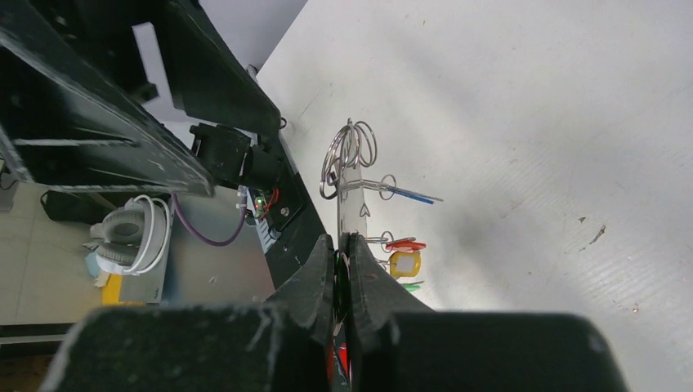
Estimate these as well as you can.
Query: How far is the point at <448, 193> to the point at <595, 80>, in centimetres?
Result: 15.9
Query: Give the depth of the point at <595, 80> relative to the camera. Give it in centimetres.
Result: 29.8
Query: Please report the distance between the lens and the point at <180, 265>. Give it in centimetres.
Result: 74.5
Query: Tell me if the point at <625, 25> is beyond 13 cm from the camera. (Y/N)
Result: Y
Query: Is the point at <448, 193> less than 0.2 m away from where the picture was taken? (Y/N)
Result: N
